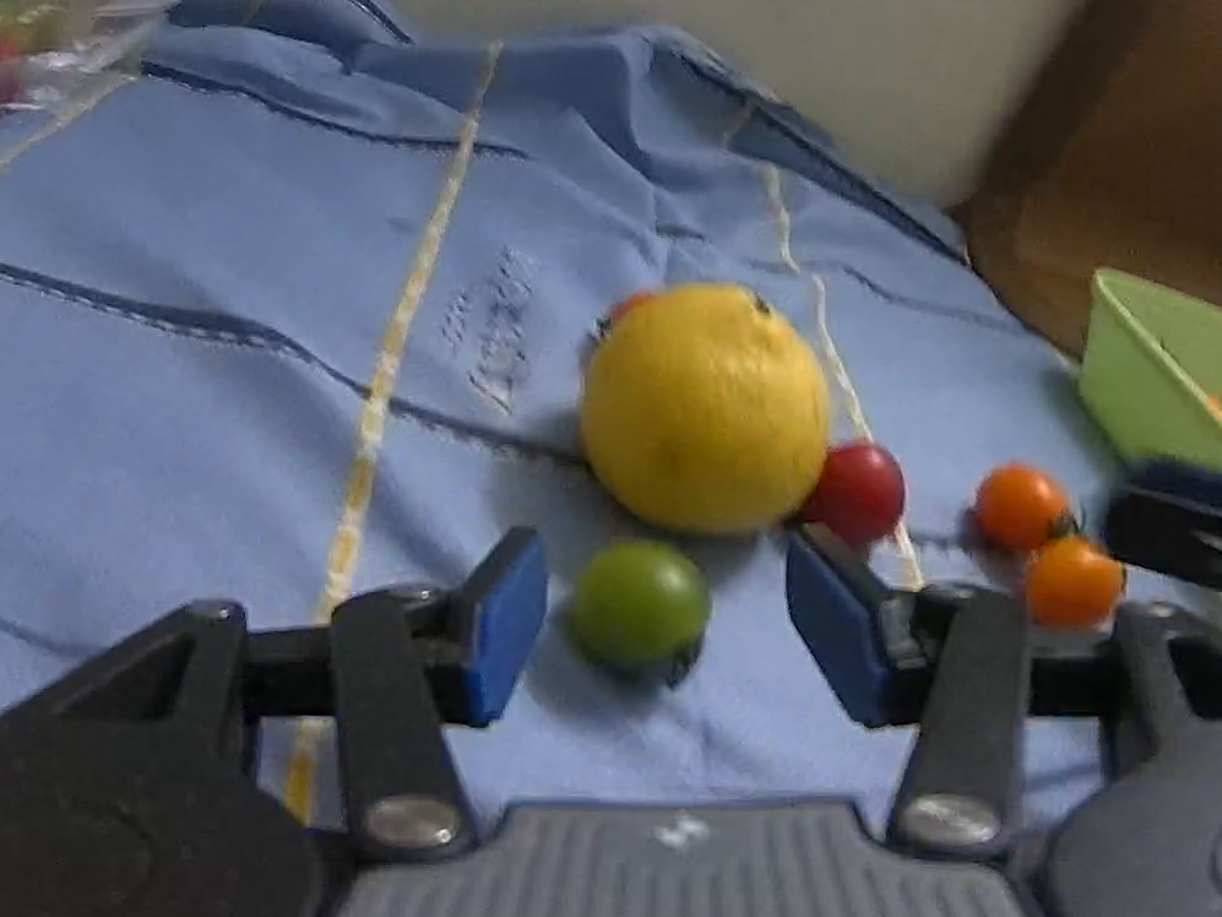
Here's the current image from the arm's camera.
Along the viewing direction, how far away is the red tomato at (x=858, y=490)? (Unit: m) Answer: 0.246 metres
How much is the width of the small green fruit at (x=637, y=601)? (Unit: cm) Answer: 3.0 centimetres
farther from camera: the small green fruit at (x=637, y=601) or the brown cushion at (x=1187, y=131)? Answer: the brown cushion
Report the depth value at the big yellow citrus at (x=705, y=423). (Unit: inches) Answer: 8.3 inches
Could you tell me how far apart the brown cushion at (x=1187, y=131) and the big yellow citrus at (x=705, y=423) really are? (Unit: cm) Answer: 46.7 centimetres
